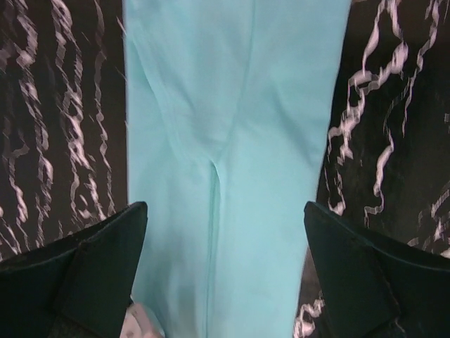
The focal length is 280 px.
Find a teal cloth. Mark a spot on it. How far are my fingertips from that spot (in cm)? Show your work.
Where the fingertips would meet: pixel (224, 208), depth ~ 14.9 cm
Teal cloth: pixel (230, 77), depth ~ 28.2 cm
Ahead = object depth - fingertip depth = 28.2 - 14.9 = 13.3 cm
Right of the fingertips ~ 0.4 cm
Down from the fingertips ~ -11.6 cm
Distance = sqrt(ahead**2 + right**2 + down**2) = sqrt(13.3**2 + 0.4**2 + (-11.6)**2) = 17.7 cm
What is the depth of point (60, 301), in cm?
7.3
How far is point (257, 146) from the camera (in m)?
0.293
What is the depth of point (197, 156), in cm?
31.0
